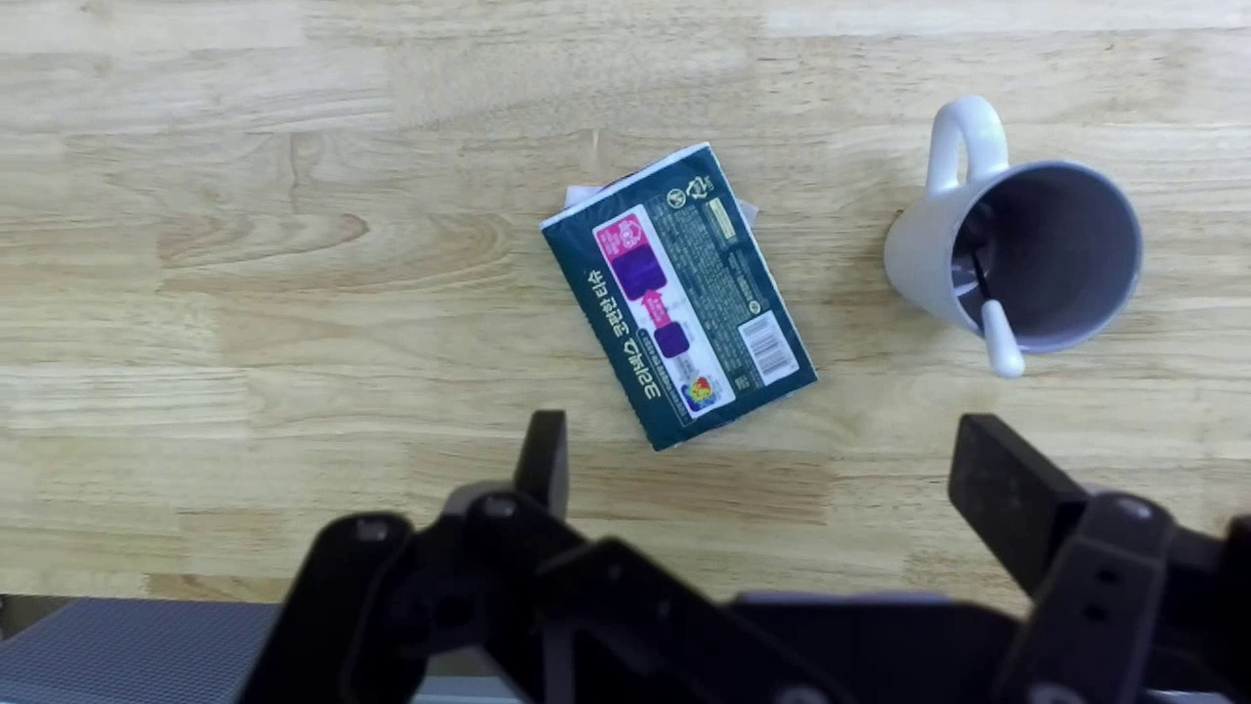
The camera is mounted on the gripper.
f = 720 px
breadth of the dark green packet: 110 mm
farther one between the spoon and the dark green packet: The dark green packet
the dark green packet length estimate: 159 mm
